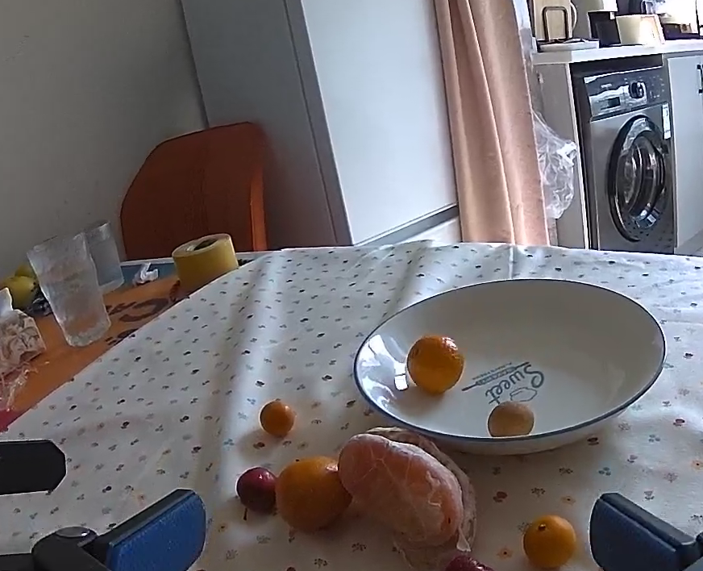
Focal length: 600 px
The spot at (467, 563) and the spot at (683, 298): which of them is farther from the lens? Answer in JSON.
Answer:
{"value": "spot at (683, 298)"}
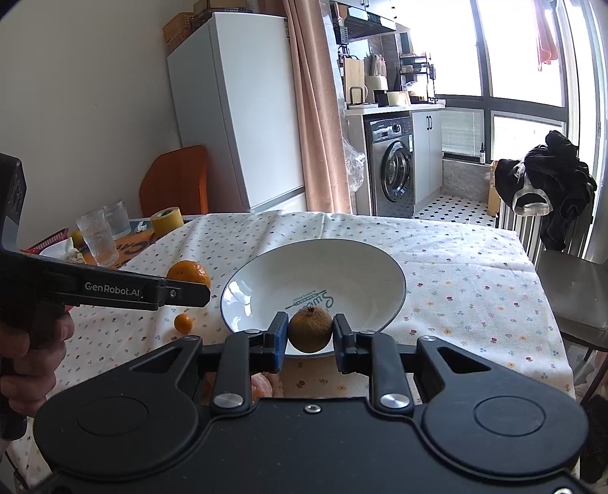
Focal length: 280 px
The spot at (469, 46) and the spot at (241, 241): which of them is farther from the lens? Answer in JSON.
Answer:
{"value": "spot at (469, 46)"}
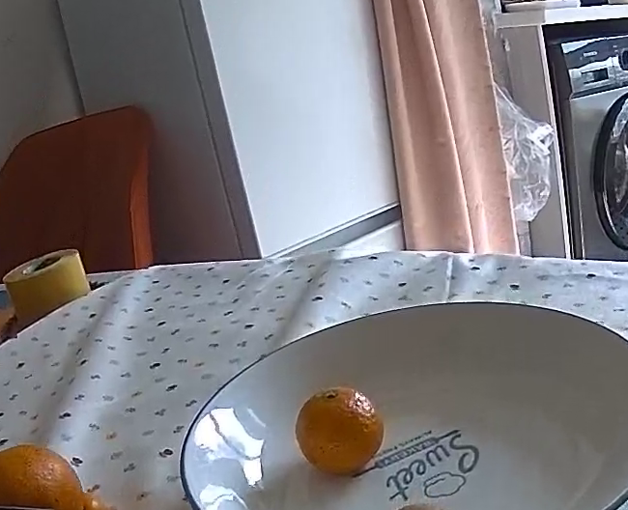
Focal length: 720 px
The spot at (560, 96) and the spot at (72, 320): which of them is farther from the lens? Answer in JSON.
Answer:
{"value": "spot at (560, 96)"}
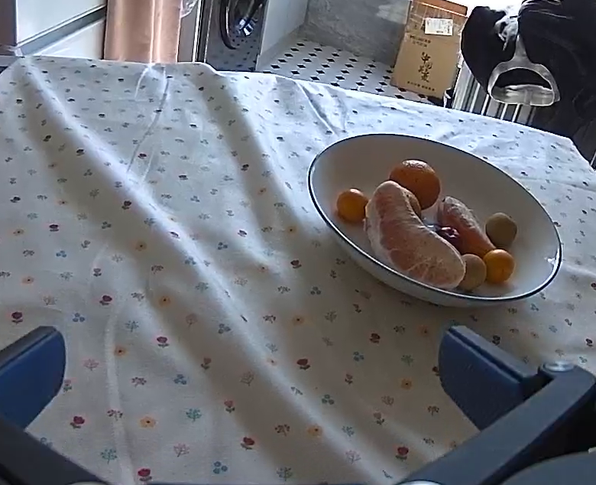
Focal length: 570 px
The spot at (526, 57) and the spot at (503, 340): which of them is farther from the lens? Answer in JSON.
Answer:
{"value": "spot at (526, 57)"}
